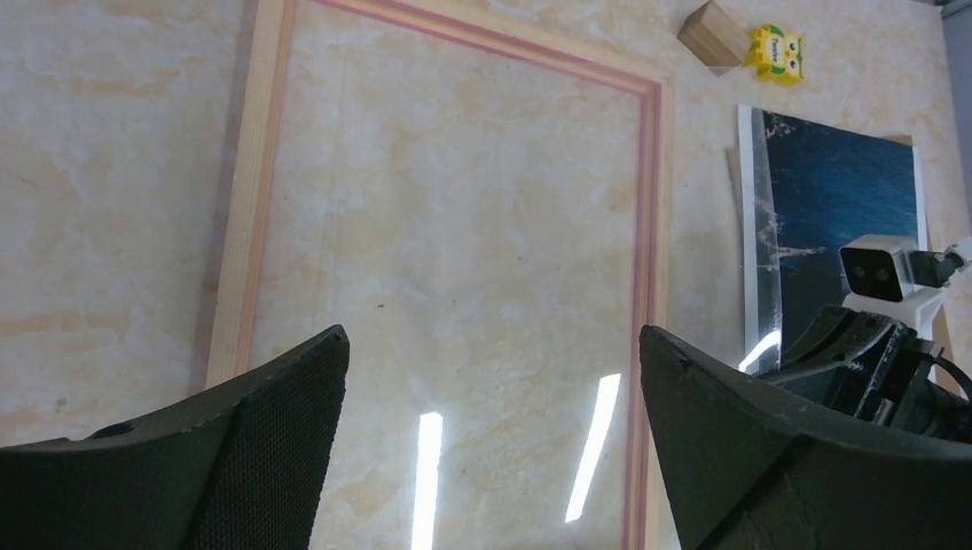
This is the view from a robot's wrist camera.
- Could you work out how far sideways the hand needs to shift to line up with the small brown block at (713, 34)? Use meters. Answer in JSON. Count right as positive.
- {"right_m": 0.202}
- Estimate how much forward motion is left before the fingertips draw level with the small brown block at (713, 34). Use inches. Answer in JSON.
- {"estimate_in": 15.0}
